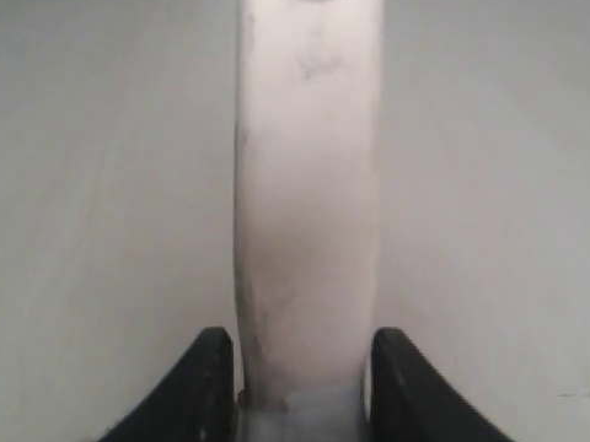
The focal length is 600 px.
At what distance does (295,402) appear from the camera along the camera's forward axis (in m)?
0.09

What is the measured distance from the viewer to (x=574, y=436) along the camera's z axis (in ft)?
0.75

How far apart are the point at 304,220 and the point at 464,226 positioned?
25.5 cm

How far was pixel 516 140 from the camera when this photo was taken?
41.0 centimetres

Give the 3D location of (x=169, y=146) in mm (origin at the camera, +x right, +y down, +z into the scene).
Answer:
(-83, -49, 398)

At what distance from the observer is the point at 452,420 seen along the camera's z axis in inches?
3.04

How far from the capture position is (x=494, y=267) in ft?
1.00

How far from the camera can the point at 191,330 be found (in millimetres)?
269

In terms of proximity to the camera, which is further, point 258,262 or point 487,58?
point 487,58

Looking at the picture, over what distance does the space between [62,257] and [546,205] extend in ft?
0.87

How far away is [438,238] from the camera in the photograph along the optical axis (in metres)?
0.32

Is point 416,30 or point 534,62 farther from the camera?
point 416,30

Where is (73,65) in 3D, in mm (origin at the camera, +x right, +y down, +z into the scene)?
(-183, -128, 500)

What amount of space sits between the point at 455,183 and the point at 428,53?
0.689ft

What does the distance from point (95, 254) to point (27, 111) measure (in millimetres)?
181

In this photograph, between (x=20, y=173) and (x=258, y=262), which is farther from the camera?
(x=20, y=173)

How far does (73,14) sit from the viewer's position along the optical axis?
603 millimetres
